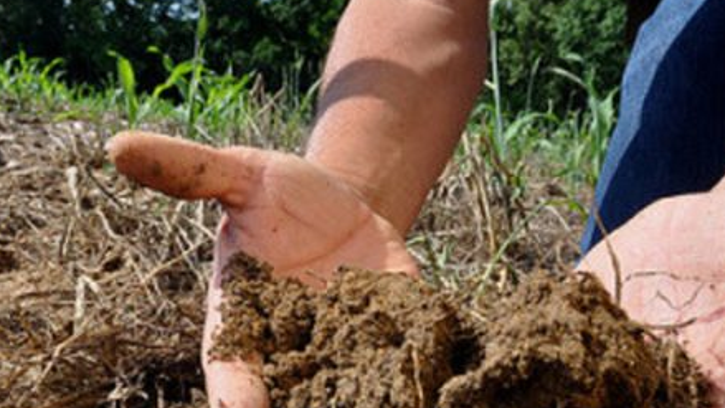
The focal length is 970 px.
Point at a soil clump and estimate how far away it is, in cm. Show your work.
Pixel: (458, 370)
Endpoints: (218, 344), (699, 402)
Apparent size = sqrt((699 - 218)^2 + (402 - 344)^2) = 484 px
True size ≈ 19.0 cm
Depth = focal length * true size / apparent size = 970 * 19.0 / 484 = 38.1 cm
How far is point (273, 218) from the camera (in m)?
0.522
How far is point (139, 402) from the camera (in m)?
0.518
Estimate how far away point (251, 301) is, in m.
0.474
